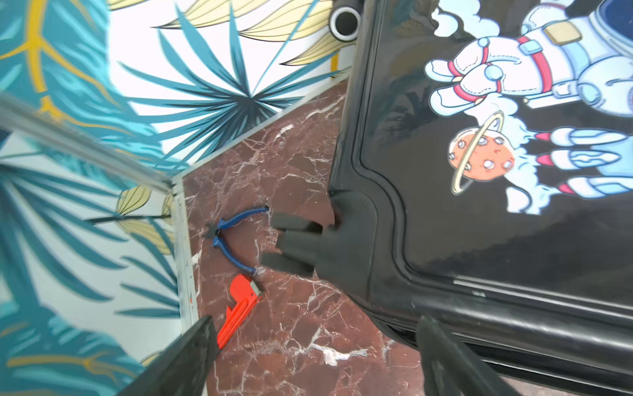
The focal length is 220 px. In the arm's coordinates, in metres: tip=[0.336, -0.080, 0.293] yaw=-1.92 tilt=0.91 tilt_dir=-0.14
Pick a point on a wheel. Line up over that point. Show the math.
Wheel: pixel (301, 240)
Going straight down, the gripper lands at: (339, 314)
Error right in the image ≈ -0.032 m
Error up in the image ≈ 0.052 m
Image right, in the arm's axes = (cos(yaw), sin(yaw)) = (cos(-1.92), sin(-1.92)) = (-0.342, -0.940)
Image up, in the arm's axes = (-sin(yaw), cos(yaw)) = (0.940, -0.342)
Move = error right × image right + error up × image up = -0.032 × (-0.342, -0.940) + 0.052 × (0.940, -0.342) = (0.060, 0.012) m
New position = tip + move = (0.336, -0.080) + (0.060, 0.012) = (0.396, -0.068) m
Distance to move = √(0.060² + 0.012²) = 0.061 m
Lined up already (within 0.02 m)? 0.061 ≥ 0.02, so no
